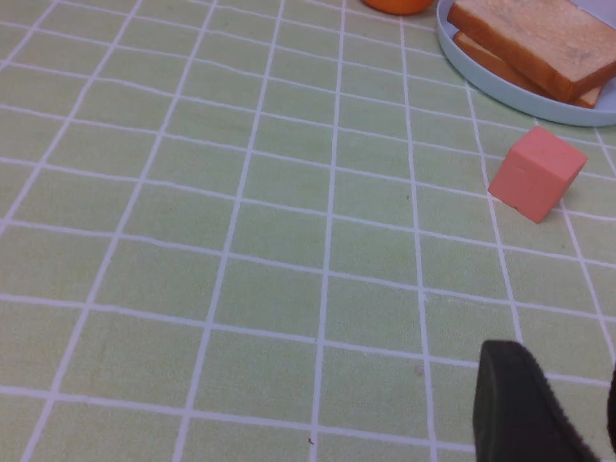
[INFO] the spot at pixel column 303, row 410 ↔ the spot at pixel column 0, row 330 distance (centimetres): 11.9
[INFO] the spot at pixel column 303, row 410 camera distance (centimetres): 22.7
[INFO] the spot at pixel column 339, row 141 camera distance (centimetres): 36.3
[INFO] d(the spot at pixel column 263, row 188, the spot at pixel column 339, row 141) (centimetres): 7.2
